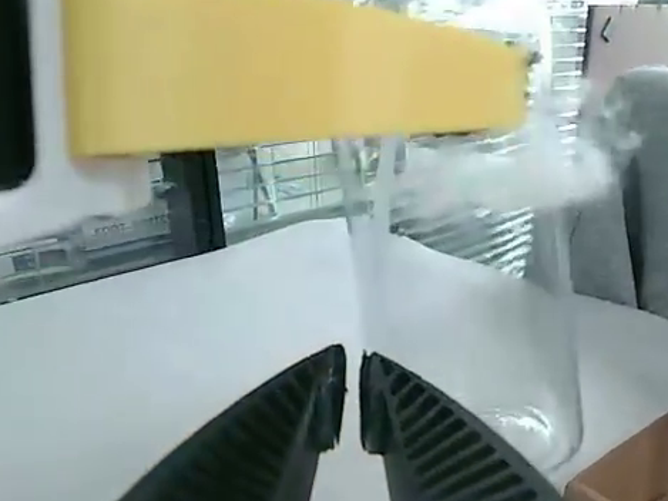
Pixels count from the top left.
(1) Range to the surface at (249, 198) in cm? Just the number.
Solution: 81.1
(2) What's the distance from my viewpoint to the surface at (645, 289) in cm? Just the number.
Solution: 52.7
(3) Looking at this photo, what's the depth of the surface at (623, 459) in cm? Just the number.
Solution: 28.6
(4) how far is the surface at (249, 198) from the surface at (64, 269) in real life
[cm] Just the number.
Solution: 22.5
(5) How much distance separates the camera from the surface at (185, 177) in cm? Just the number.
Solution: 72.4
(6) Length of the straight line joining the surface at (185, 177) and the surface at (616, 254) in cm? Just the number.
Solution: 45.3
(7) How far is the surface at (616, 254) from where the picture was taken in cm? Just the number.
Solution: 53.7
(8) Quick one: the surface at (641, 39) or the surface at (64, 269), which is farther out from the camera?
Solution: surface at (641, 39)
